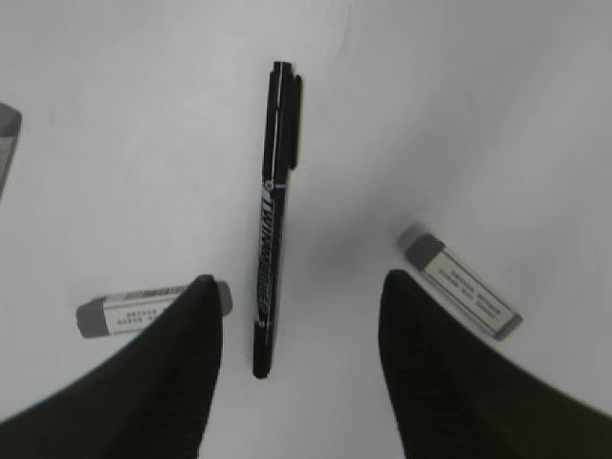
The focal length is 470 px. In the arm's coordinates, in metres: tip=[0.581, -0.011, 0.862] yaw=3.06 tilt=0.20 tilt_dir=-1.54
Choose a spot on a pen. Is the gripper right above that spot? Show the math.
Pen: at (276, 210)
Going straight down, the gripper lands at: (304, 222)
Gap right in the picture ≈ -0.013 m
Gap up in the picture ≈ 0.007 m
Picture right, in the arm's axes = (cos(yaw), sin(yaw)) = (cos(3.06), sin(3.06)) = (-0.997, 0.082)
Picture up, in the arm's axes = (-sin(yaw), cos(yaw)) = (-0.082, -0.997)
Move = gap right × picture right + gap up × picture up = -0.013 × (-0.997, 0.082) + 0.007 × (-0.082, -0.997) = (0.012, -0.008) m
Target = tip + move = (0.581, -0.011) + (0.012, -0.008) = (0.593, -0.019) m
Length of the move = √(0.012² + (-0.008)²) = 0.014 m
Lined up (within 0.02 m)? 0.014 < 0.02, so yes
